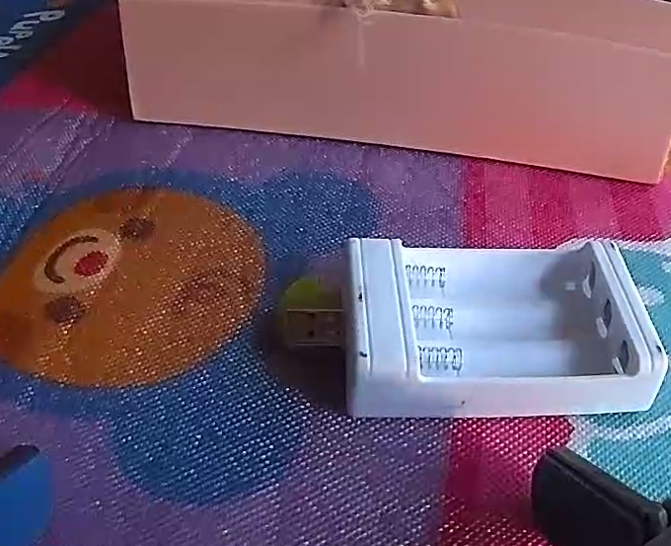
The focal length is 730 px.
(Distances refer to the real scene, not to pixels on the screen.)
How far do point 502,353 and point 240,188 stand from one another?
0.108 meters

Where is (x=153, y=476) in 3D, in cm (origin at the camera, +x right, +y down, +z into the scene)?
(-4.0, 4.5, 15.5)

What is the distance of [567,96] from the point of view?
23.7 centimetres

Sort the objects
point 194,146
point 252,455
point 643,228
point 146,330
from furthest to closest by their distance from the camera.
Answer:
point 194,146 > point 643,228 > point 146,330 > point 252,455

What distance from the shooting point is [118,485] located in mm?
152

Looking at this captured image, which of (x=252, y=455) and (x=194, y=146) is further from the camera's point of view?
(x=194, y=146)

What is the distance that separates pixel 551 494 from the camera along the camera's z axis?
0.128 m

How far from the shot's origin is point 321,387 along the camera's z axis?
0.580 ft

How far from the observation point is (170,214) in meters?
0.229

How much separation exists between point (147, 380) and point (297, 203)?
0.084 meters

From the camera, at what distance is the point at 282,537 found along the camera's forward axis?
0.145 meters

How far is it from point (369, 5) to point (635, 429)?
0.502ft

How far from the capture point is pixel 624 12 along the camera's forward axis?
0.707 ft

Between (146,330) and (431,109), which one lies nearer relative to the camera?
(146,330)

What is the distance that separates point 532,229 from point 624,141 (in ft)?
0.171

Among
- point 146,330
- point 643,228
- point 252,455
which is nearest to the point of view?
point 252,455

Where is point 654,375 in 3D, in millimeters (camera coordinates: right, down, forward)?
(76, 24, 163)

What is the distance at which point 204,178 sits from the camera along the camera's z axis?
9.68 inches

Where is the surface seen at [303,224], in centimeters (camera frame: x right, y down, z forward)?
(-1.0, -1.5, 22.6)

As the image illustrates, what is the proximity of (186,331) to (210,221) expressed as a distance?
48 millimetres

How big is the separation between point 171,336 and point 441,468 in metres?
0.078

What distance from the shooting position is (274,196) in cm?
23.7

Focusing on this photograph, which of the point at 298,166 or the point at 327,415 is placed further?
the point at 298,166
